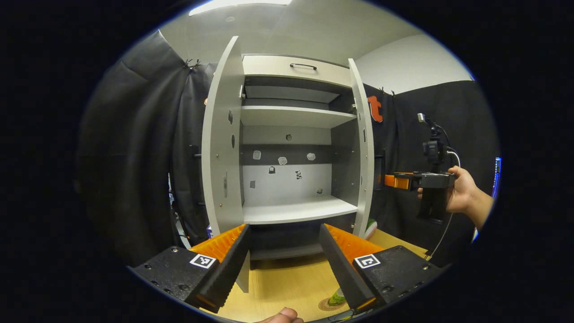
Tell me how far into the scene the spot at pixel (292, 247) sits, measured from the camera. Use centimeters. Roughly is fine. 52
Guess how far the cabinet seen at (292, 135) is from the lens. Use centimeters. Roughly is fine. 74
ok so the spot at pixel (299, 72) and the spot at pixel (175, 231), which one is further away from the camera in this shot spot at pixel (175, 231)
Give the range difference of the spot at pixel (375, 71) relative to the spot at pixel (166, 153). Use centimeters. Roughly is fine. 58
